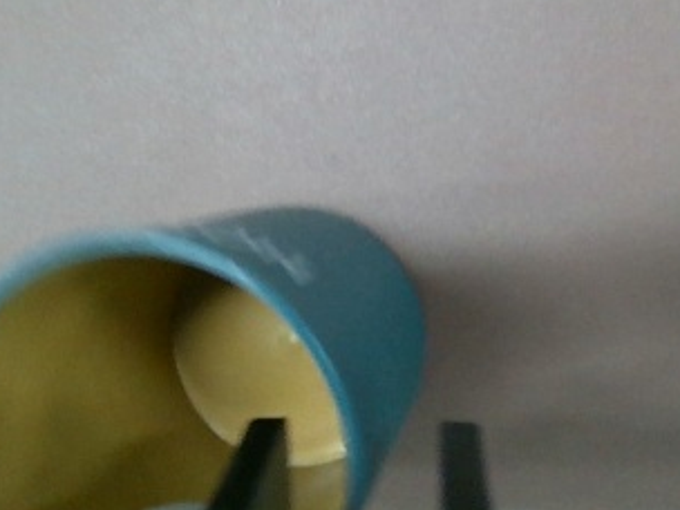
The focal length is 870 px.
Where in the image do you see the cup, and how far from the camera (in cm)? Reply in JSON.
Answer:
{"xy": [186, 390], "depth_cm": 25.7}

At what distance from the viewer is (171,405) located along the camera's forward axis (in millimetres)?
248

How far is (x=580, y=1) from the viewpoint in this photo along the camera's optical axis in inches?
8.93

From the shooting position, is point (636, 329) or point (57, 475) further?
point (636, 329)

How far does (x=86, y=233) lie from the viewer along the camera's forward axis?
270mm

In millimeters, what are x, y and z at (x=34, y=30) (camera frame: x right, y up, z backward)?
(-93, 69, -267)

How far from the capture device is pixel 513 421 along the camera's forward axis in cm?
24.6

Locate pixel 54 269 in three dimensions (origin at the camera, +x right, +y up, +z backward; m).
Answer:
(-0.058, -0.002, -0.184)

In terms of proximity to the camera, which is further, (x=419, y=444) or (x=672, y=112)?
(x=419, y=444)

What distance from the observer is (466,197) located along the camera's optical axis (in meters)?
0.241

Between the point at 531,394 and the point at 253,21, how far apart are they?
0.436 ft

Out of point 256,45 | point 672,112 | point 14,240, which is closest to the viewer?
point 672,112

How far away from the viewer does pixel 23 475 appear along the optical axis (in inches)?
7.52

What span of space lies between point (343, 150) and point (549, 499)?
0.114 metres

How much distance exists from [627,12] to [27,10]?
17.8 cm

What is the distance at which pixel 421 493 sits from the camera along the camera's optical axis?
0.255m

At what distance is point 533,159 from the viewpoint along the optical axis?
0.772ft
